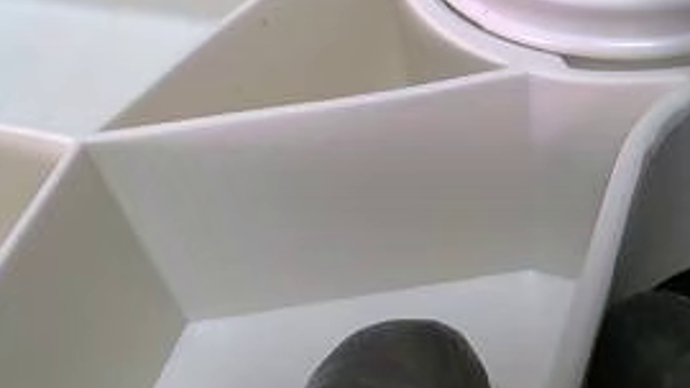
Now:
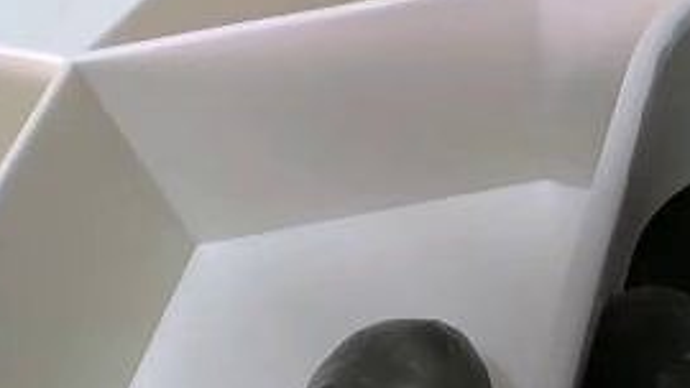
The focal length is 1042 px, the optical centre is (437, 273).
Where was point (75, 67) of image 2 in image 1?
[83, 147]
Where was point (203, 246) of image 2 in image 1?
[195, 324]
